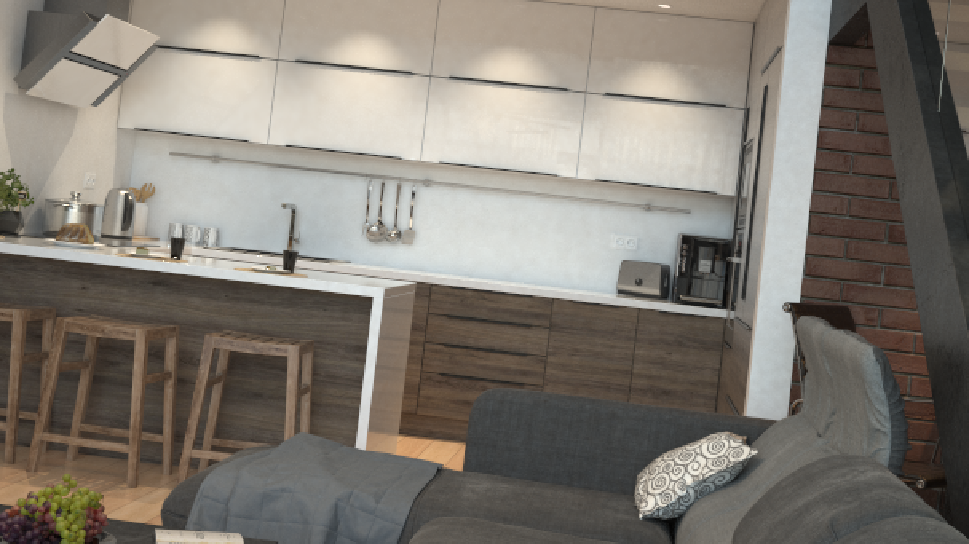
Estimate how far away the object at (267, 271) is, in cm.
585.0
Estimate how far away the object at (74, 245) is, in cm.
613.2
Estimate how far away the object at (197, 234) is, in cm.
809.3
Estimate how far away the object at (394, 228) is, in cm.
804.2
